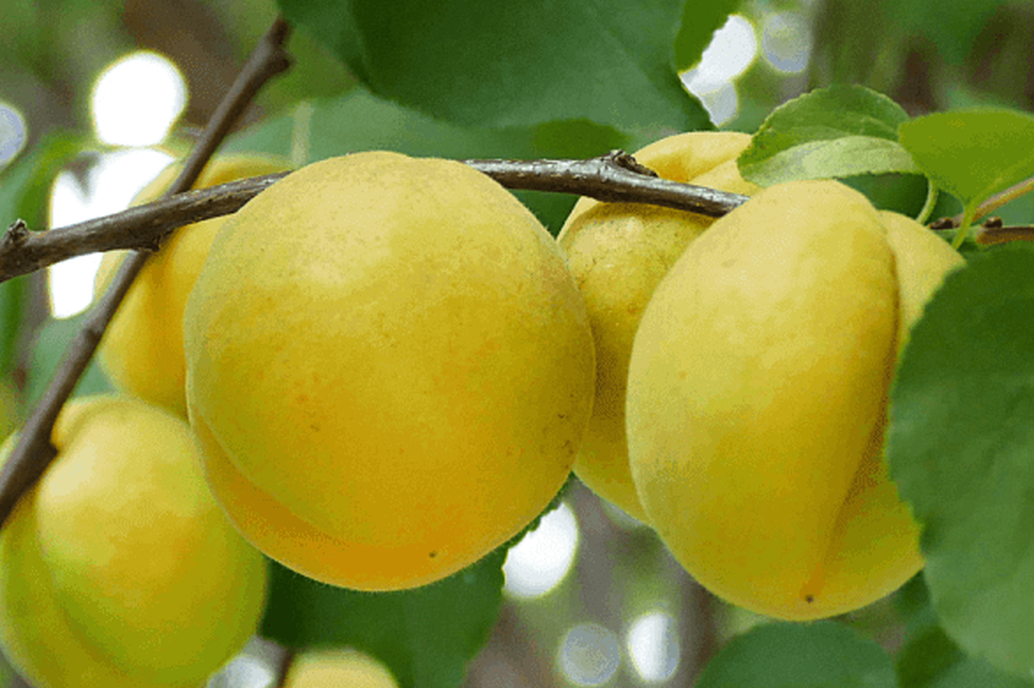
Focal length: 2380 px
### Estimate the distance that separates the apricot located at <784, 399> and the tree branch located at <57, 394>. (in cm)
around 13.8 centimeters

### The tree branch located at <57, 394> or the apricot located at <784, 399>: which one is nearer the camera?
the apricot

